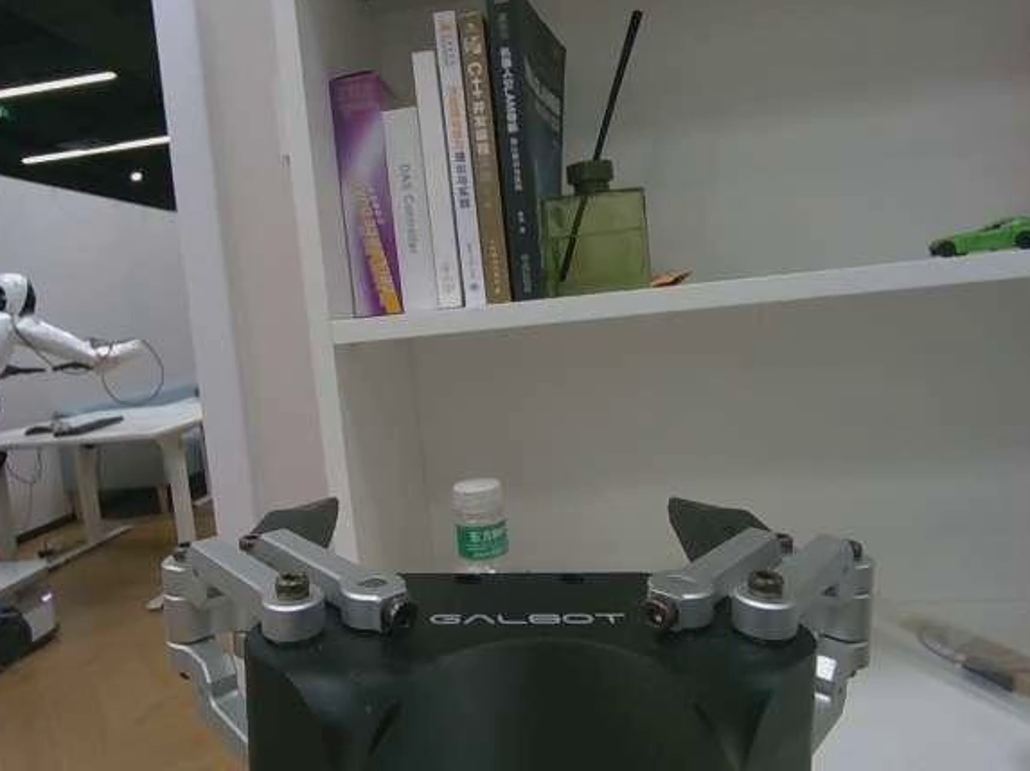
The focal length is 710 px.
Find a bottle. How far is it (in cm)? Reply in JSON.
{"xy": [479, 505], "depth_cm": 55.4}
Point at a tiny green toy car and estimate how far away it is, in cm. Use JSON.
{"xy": [1011, 232], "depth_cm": 50.1}
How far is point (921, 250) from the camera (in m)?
0.69
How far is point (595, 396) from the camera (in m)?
0.75
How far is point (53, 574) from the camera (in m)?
3.37
